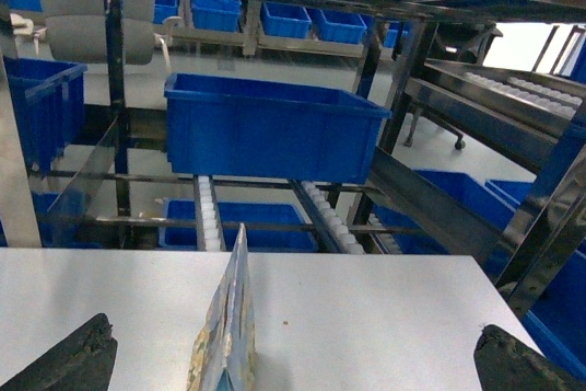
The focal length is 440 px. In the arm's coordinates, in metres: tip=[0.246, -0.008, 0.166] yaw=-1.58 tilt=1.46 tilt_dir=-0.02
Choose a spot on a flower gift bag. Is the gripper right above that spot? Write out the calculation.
Flower gift bag: pixel (221, 379)
Going straight down, the gripper lands: below the image
Gap right in the image ≈ -0.014 m
Gap up in the image ≈ 0.074 m
Image right, in the arm's axes = (cos(yaw), sin(yaw)) = (cos(-1.58), sin(-1.58)) = (-0.009, -1.000)
Image up, in the arm's axes = (-sin(yaw), cos(yaw)) = (1.000, -0.009)
Move = gap right · image right + gap up · image up = -0.014 · (-0.009, -1.000) + 0.074 · (1.000, -0.009) = (0.074, 0.013) m
New position = tip + move = (0.246, -0.008) + (0.074, 0.013) = (0.320, 0.005) m
Length of the move = √(0.074² + 0.013²) = 0.075 m
Lined up (within 0.02 m)? 0.075 ≥ 0.02, so no
